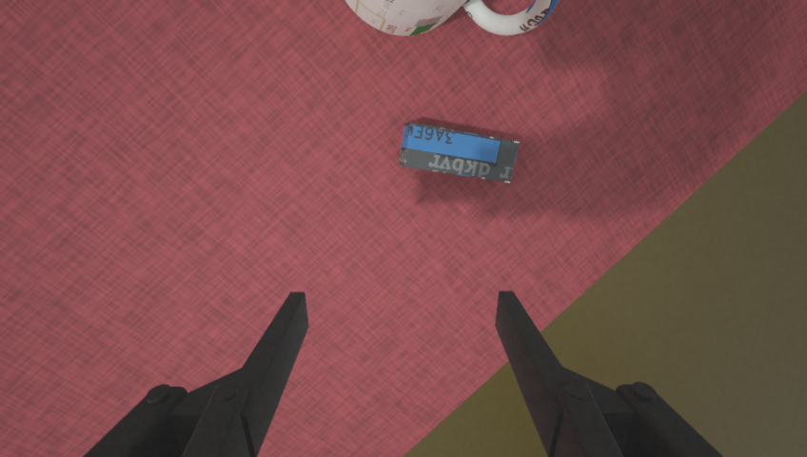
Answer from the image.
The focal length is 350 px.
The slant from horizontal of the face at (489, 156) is 0°.
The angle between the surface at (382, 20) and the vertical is 1°.
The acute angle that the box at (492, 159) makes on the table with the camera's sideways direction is 9°.
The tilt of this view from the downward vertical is 18°.
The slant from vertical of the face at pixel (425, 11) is 1°.
